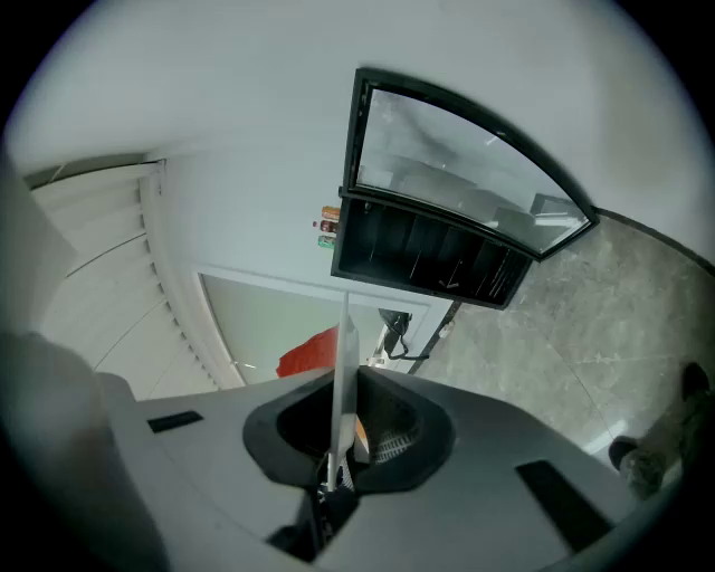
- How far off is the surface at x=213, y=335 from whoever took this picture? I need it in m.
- 1.699 meters.
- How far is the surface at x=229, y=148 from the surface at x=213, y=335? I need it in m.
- 2.054 meters.
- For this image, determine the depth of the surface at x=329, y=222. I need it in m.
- 0.931 meters.
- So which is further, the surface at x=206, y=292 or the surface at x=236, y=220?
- The surface at x=206, y=292.
